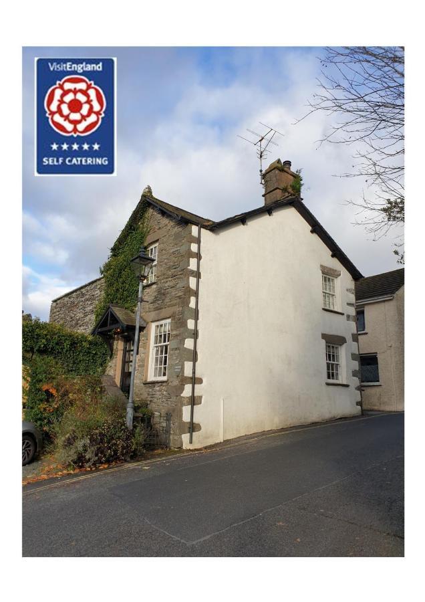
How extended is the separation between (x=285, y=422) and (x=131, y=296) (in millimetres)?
6140

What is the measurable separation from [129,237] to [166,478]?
931 centimetres

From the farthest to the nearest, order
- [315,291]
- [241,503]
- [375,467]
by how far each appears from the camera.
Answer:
[315,291]
[375,467]
[241,503]

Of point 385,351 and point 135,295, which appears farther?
point 385,351

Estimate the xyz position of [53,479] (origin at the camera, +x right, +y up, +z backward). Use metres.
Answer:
(-2.87, -3.23, -7.61)

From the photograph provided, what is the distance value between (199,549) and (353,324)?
13070 mm

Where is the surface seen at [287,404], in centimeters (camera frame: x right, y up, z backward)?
(223, -309, -1258)

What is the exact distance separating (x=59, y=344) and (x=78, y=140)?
379 inches

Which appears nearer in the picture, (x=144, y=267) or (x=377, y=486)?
(x=377, y=486)

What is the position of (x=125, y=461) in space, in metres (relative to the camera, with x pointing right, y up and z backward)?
(-1.82, -3.35, -8.77)

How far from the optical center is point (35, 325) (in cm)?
1214

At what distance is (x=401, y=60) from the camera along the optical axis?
12.3ft

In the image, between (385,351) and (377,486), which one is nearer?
(377,486)

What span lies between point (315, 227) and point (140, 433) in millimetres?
9619

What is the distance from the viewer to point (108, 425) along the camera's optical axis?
8953mm

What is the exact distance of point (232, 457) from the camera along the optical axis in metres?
8.62

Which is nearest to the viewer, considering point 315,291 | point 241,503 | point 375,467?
point 241,503

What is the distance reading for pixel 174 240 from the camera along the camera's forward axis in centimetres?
1211

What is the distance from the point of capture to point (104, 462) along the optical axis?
28.0 feet

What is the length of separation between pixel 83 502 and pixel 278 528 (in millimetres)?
2952

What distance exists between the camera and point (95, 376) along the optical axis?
12.6 metres

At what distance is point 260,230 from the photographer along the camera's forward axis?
1312cm

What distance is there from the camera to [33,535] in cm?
469
